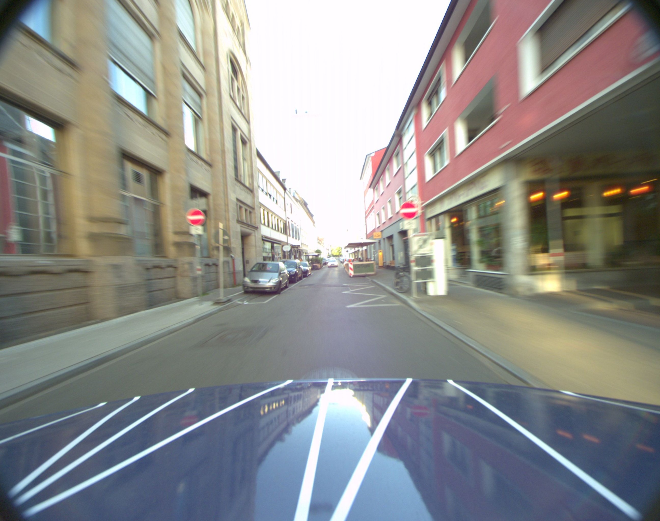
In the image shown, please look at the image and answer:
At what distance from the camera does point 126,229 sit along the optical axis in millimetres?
7941

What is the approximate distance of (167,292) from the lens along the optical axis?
9.26 m

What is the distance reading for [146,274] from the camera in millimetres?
8284

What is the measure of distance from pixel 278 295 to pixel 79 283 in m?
6.55

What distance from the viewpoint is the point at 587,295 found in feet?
20.3

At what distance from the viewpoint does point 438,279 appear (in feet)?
24.8

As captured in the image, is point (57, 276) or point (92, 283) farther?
point (92, 283)

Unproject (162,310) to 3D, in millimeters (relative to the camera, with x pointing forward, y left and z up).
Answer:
(8116, 5921, -1662)

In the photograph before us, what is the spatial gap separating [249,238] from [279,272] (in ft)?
23.7

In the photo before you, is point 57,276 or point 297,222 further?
point 297,222

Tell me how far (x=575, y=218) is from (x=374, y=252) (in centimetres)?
1969

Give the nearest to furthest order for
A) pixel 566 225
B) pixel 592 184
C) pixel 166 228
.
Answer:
pixel 592 184
pixel 166 228
pixel 566 225

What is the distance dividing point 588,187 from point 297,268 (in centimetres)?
1470

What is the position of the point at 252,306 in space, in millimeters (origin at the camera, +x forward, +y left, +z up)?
(9069, 3090, -1706)

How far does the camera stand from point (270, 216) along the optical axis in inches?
939

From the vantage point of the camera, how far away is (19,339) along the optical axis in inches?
194

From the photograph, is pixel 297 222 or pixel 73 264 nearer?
pixel 73 264

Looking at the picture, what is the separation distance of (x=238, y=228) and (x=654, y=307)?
54.7 feet

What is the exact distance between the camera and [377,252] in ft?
93.2

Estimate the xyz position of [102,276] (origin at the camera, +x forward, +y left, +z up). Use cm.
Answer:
(631, 622, -37)

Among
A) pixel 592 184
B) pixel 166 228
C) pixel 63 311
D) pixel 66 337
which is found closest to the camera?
pixel 66 337

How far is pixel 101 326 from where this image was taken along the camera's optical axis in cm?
622

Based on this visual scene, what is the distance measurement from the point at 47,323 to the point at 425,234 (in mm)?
14241
